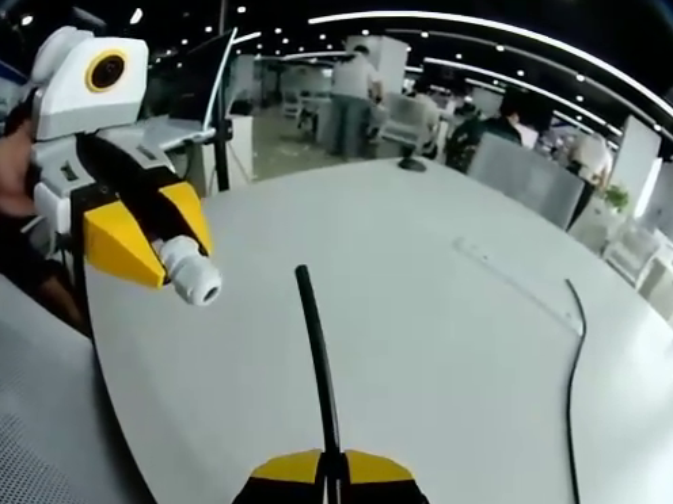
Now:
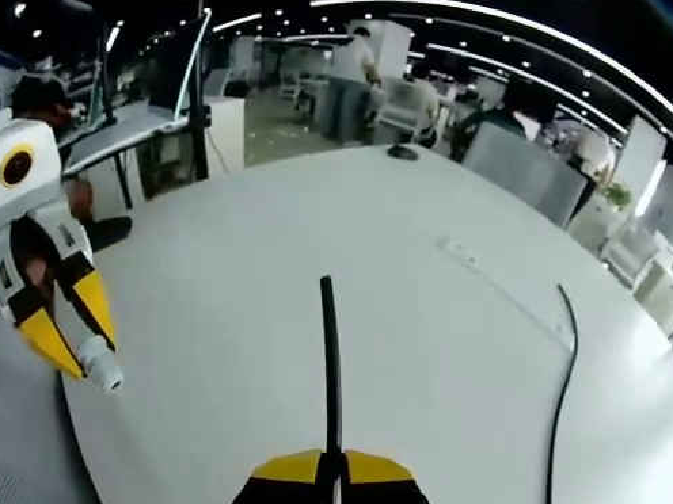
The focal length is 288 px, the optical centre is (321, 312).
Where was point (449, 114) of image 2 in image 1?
[448, 128]
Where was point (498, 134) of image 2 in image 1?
[499, 144]
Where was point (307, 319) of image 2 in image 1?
[347, 307]
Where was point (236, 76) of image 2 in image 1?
[238, 95]
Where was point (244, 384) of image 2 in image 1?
[296, 364]
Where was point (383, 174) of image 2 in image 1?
[393, 184]
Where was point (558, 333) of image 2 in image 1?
[567, 320]
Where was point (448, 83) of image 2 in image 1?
[446, 96]
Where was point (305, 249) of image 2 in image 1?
[337, 250]
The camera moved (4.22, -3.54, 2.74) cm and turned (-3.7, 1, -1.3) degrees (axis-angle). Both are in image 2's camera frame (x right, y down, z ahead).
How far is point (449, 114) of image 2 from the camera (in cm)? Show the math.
In image 1: (448, 128)
Lens distortion: too large to triangulate
Depth ≈ 243.8 cm
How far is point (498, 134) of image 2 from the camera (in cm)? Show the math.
In image 1: (499, 144)
Lens distortion: too large to triangulate
Depth ≈ 72.3 cm
